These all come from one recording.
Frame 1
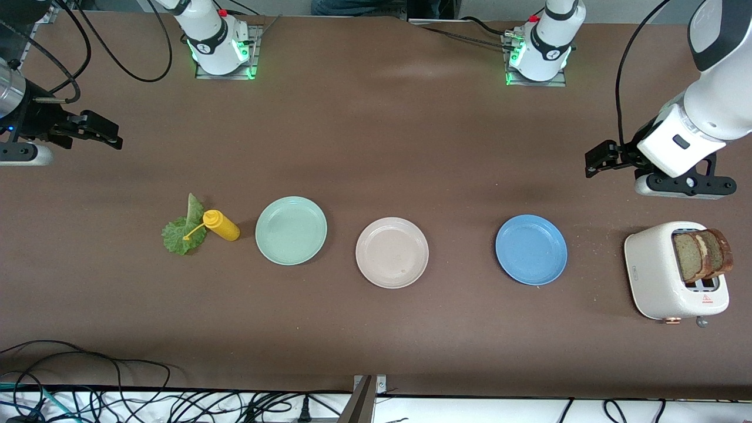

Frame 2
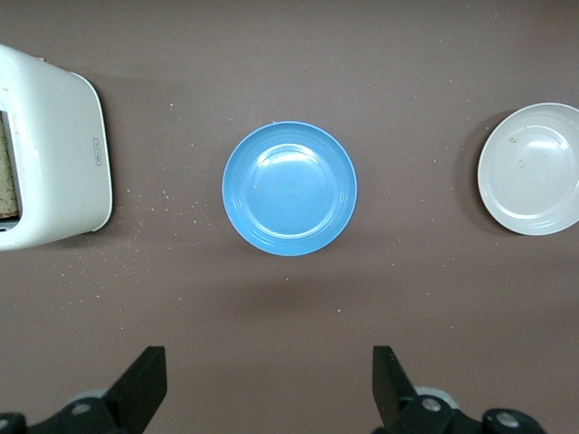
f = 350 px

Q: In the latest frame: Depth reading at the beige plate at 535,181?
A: 54.7 cm.
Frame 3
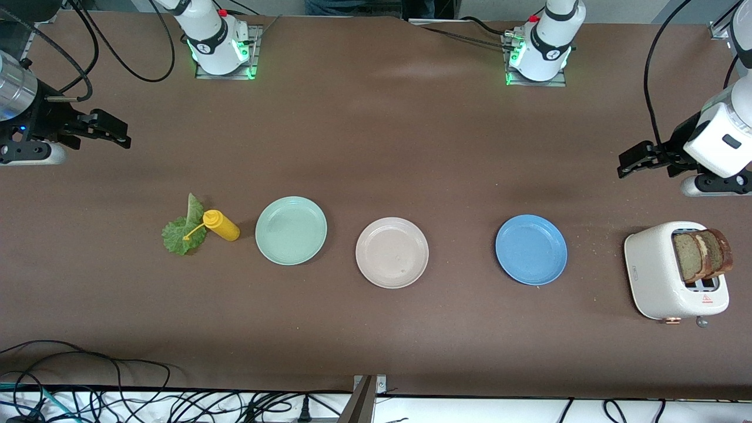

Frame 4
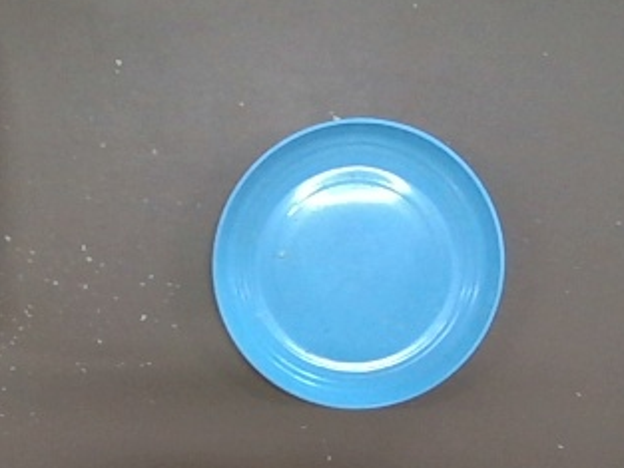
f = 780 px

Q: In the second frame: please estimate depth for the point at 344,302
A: 57.3 cm.
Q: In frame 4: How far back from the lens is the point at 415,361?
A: 54.8 cm.
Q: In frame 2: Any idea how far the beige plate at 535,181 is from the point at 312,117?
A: 36.5 cm.
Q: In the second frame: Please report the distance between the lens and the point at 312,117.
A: 52.8 cm.
